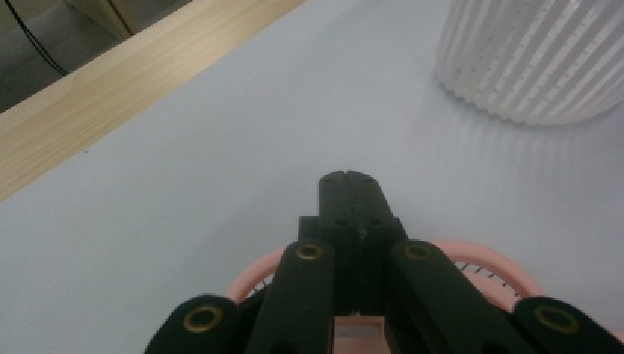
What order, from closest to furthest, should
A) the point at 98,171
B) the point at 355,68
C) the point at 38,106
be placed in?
the point at 98,171
the point at 355,68
the point at 38,106

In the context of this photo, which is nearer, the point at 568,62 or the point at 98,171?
the point at 568,62

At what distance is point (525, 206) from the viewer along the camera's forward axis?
0.149 m

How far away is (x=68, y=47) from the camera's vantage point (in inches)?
49.22

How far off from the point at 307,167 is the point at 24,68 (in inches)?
59.79

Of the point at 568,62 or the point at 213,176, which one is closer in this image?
the point at 568,62

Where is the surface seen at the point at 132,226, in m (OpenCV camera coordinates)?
(-0.087, 0.024, 0.157)

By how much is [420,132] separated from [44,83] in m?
1.420

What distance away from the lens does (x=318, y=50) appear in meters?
0.208

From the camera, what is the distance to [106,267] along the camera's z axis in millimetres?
148

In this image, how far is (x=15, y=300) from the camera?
144 mm

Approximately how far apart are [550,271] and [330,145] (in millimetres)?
112

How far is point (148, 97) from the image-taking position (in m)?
0.230

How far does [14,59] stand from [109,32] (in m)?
0.346

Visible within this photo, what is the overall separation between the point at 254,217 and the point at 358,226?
84 millimetres

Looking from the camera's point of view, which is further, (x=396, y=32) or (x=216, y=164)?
(x=396, y=32)

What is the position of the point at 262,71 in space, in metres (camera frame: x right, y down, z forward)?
(-0.031, -0.065, 0.202)

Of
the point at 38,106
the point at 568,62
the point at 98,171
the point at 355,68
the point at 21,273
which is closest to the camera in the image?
the point at 568,62

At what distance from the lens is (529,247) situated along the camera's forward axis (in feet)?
0.460

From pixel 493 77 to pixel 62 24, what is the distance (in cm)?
169.4

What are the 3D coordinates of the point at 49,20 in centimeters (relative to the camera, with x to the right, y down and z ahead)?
(-107.4, -63.9, 133.7)

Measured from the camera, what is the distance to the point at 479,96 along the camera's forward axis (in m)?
0.165

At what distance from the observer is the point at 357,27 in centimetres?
21.6
